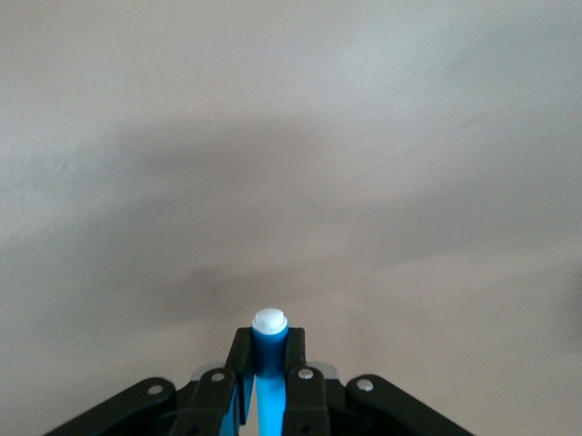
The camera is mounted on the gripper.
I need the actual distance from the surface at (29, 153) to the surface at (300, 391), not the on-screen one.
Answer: roughly 0.226 m
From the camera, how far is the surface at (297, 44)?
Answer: roughly 0.208 m
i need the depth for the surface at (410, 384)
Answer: roughly 0.279 m
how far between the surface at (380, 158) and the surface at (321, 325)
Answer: roughly 0.128 m
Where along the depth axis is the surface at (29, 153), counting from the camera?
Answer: roughly 0.222 m
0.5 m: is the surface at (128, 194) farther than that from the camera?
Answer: no
